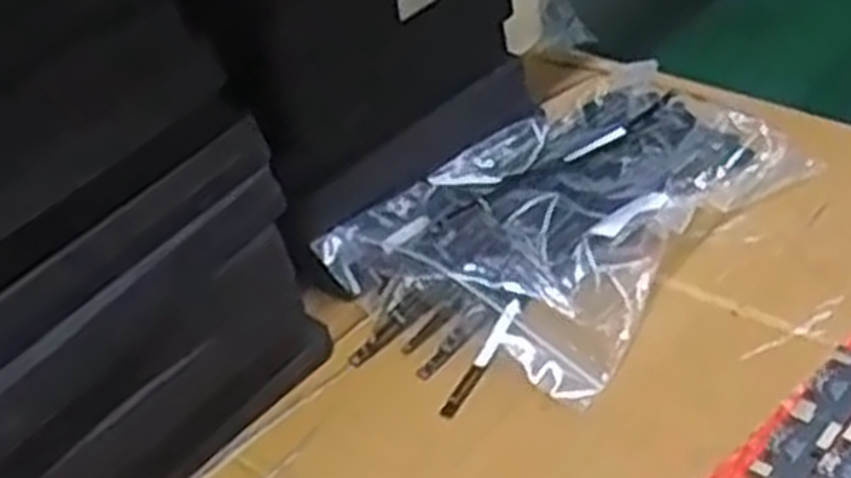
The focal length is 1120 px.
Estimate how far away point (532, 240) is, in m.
0.521
